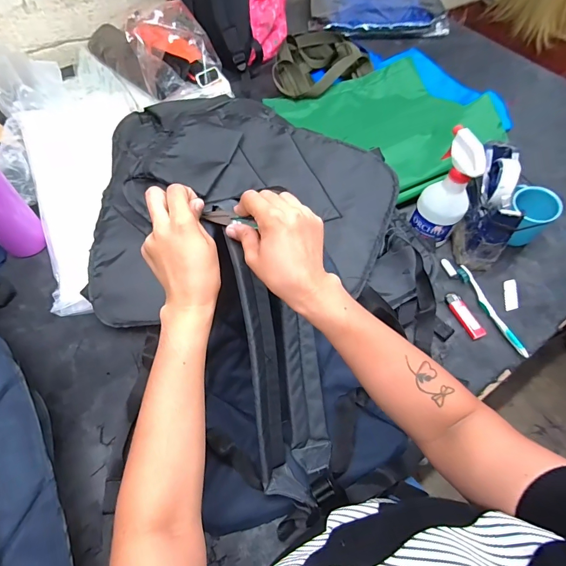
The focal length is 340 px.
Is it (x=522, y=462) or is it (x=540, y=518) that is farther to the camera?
(x=522, y=462)

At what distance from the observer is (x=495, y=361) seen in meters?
0.54

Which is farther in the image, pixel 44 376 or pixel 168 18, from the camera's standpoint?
pixel 168 18

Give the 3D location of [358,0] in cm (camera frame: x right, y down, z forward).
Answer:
(21.5, -80.7, 108.6)

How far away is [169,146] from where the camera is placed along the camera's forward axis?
608 millimetres

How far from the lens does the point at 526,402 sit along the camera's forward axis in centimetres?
130.8

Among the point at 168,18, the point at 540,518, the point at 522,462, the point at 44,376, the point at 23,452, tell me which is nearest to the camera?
the point at 540,518

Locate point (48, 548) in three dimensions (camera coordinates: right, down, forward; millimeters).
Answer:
(-254, 287, 333)

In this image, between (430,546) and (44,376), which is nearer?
(430,546)

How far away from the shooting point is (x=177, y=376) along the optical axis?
0.30 metres

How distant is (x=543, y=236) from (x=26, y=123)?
3.562 ft

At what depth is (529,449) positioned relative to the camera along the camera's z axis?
0.894 feet

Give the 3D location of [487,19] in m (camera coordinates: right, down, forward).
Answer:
(0.834, -1.066, 1.553)

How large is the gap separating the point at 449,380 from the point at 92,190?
27.63 inches

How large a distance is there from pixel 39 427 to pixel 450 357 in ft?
1.91

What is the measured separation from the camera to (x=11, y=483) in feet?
1.14

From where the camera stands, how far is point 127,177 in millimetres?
590

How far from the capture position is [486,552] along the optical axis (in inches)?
8.26

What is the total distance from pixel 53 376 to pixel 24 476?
173 mm

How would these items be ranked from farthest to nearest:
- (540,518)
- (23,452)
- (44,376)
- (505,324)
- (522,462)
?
(505,324) > (44,376) > (23,452) > (522,462) > (540,518)

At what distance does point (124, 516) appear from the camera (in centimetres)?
26.0

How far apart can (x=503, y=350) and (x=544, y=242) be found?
259 millimetres

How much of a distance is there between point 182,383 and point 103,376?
0.28 m
